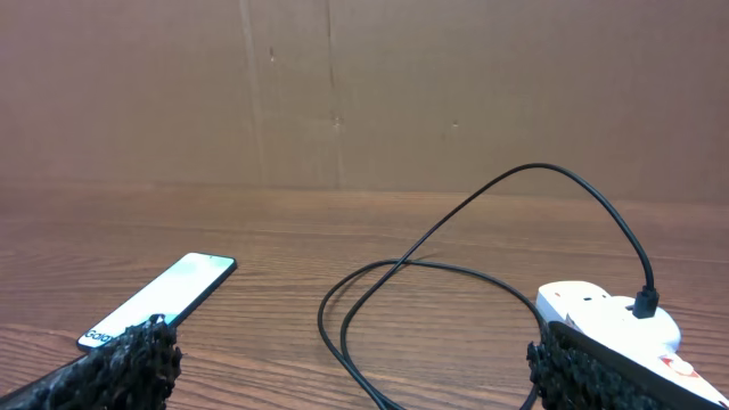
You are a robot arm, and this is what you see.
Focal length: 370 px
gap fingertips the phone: 36.8 cm.
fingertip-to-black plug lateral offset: Right: 20.2 cm.
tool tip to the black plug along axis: 13.8 cm.
